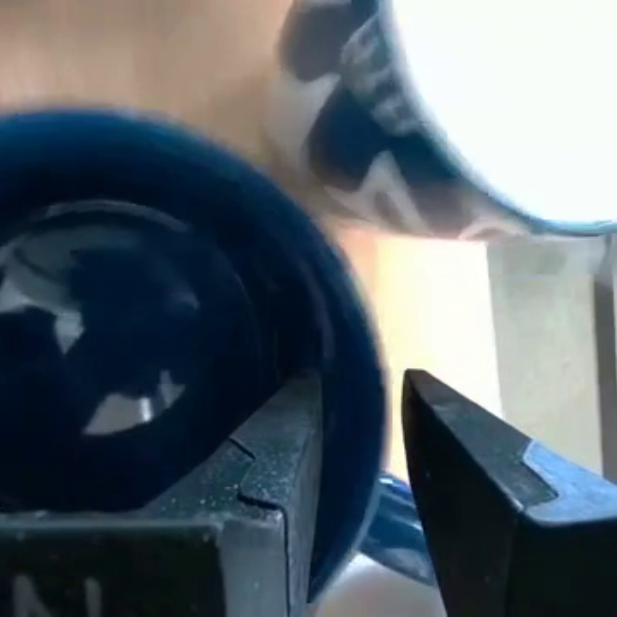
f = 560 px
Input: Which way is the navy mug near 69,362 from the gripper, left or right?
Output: Left
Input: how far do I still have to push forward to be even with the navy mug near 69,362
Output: 0.021m
